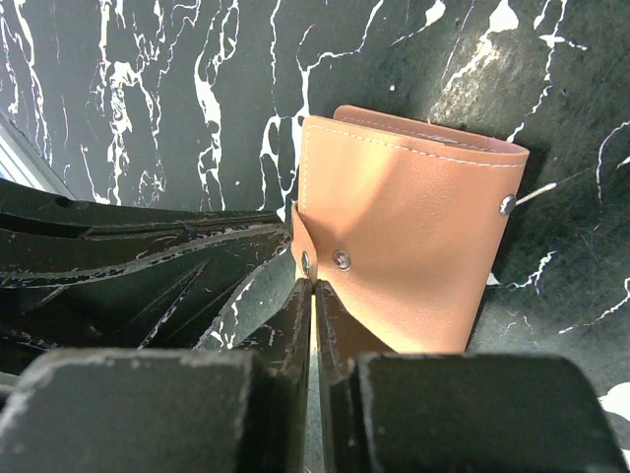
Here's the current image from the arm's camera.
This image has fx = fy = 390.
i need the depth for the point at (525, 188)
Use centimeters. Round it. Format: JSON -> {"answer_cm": 12}
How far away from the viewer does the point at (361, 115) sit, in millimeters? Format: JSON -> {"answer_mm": 144}
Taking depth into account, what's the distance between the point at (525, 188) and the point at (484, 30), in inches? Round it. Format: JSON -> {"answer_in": 2}
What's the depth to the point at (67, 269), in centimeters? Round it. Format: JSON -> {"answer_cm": 11}
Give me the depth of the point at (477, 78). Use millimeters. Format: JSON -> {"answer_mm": 119}
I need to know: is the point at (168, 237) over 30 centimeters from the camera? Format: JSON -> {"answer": false}
